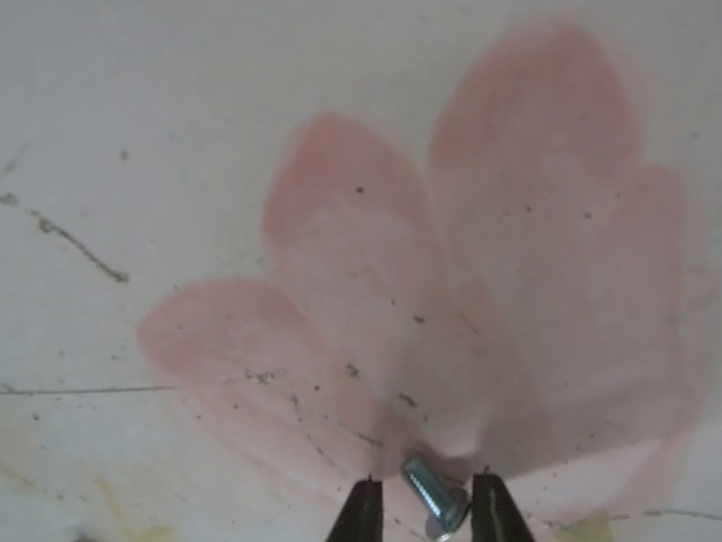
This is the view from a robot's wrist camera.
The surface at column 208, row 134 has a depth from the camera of 8.0 centimeters.
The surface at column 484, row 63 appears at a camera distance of 6.7 centimeters.
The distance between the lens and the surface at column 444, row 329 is 9.0 centimeters.
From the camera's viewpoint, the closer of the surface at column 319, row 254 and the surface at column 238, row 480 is the surface at column 319, row 254.
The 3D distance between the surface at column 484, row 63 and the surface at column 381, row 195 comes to 2.6 centimeters.
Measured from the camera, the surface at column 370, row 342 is 9.4 centimeters away.
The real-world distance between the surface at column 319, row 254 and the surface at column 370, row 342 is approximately 2.0 centimeters.
